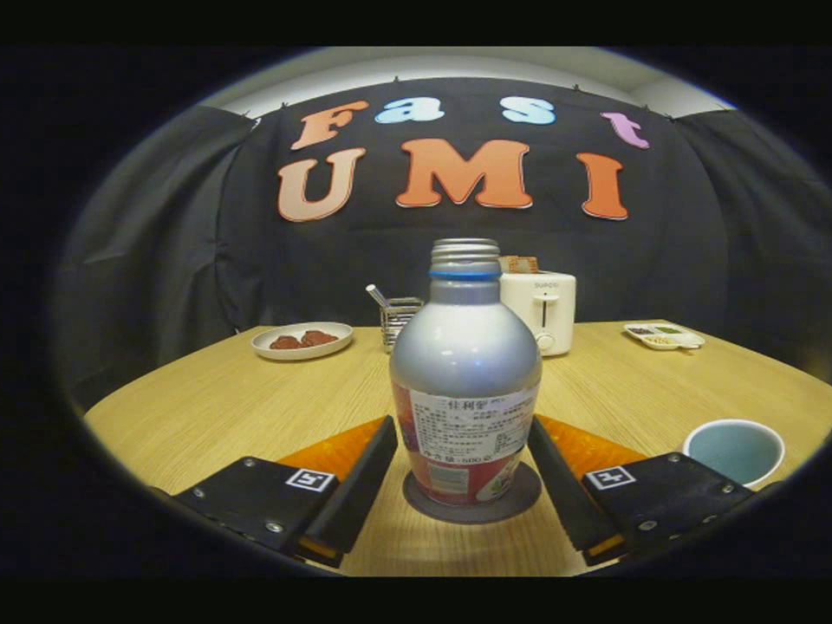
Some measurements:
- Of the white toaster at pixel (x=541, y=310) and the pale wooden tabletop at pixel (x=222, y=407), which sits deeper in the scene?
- The white toaster sits farther back.
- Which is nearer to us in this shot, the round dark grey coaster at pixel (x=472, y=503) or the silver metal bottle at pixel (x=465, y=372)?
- The silver metal bottle is closer.
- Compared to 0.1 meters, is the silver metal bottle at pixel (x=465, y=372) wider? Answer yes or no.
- no
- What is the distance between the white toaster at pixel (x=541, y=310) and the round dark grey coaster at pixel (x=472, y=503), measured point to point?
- Roughly 0.296 meters in a straight line.
